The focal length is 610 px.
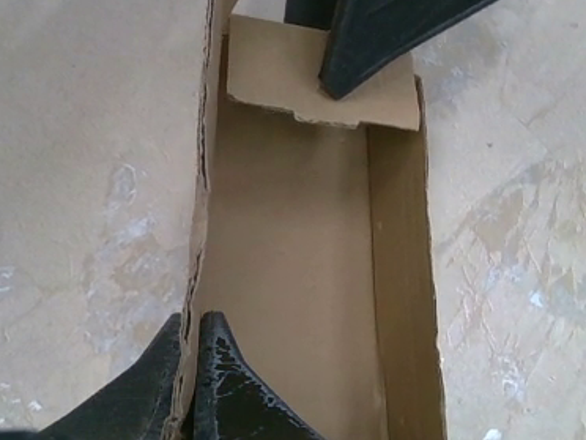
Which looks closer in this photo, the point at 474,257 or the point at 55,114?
the point at 55,114

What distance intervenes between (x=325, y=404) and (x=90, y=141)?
0.169 metres

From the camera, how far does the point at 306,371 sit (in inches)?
11.04

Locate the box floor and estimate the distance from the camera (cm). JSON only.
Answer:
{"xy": [303, 268], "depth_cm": 29.5}

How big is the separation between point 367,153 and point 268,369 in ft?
0.403

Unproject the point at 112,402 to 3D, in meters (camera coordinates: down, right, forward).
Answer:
(0.027, -0.026, 0.087)

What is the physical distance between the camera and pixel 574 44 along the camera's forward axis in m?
0.391

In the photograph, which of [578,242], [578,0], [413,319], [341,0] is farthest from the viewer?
[578,0]

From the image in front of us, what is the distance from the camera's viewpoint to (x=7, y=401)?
0.257 meters

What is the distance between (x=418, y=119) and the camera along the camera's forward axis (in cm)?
27.7

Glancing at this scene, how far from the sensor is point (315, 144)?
31.8 cm

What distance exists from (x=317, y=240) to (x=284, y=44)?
0.093 meters

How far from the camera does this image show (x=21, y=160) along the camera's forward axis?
0.285 meters

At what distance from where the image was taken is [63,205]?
0.935 feet

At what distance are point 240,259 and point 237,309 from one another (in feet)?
0.078

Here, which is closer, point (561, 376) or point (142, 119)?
point (142, 119)

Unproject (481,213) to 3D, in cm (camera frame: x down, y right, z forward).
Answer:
(-0.3, 10.1, 34.4)

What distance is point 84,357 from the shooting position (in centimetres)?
27.1
